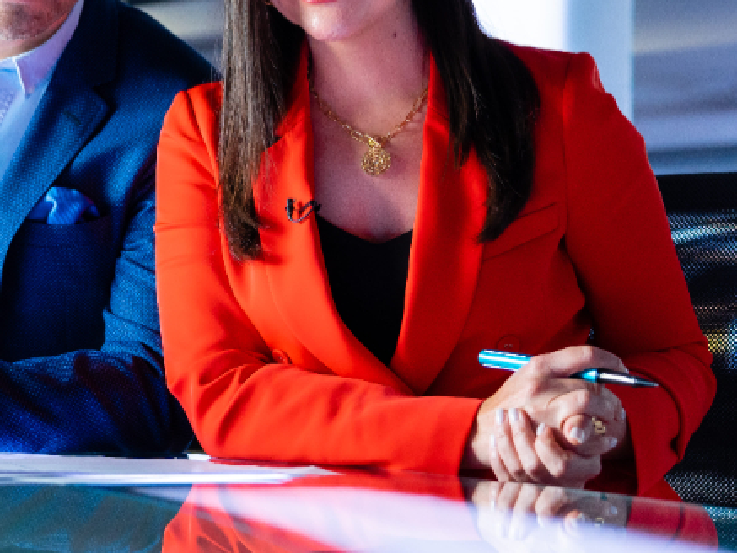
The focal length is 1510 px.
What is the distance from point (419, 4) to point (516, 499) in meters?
0.81

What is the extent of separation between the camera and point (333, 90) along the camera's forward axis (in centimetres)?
178

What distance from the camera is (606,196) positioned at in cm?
163

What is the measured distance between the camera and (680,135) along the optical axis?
1483cm

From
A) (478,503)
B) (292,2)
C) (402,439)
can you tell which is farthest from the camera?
(292,2)

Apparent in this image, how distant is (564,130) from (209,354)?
1.47 ft

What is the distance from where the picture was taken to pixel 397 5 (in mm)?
1749

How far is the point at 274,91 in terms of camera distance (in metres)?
1.71

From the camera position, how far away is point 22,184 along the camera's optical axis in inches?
68.4

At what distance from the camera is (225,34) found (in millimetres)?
1718

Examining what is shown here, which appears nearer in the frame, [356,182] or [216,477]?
[216,477]

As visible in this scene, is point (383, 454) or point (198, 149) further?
point (198, 149)

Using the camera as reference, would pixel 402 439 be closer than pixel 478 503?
No

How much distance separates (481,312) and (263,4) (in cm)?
43

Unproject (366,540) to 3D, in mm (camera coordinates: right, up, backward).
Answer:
(-2, -146, -855)

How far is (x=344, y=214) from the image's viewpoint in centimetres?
169

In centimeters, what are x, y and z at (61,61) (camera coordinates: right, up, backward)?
(-38, 26, -182)

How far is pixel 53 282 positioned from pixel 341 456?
0.49m

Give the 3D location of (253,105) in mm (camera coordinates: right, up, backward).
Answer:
(-128, 192, -1693)

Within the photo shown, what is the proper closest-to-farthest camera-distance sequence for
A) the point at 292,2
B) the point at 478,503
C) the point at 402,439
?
the point at 478,503 < the point at 402,439 < the point at 292,2

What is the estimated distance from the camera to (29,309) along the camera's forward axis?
5.82 ft

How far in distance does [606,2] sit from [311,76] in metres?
3.72

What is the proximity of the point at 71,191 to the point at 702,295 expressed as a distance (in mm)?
758
